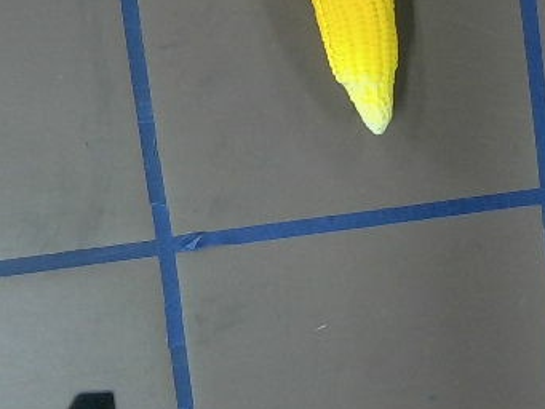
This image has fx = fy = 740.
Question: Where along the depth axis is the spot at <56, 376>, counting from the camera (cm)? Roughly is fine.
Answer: 46 centimetres

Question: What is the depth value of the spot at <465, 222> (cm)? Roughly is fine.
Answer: 45 centimetres

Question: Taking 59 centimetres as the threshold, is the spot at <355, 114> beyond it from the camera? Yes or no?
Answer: no

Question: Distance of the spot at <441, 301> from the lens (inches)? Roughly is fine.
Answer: 18 inches

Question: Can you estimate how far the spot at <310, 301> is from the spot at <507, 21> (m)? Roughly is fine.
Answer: 0.21 metres

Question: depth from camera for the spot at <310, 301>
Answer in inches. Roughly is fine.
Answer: 18 inches

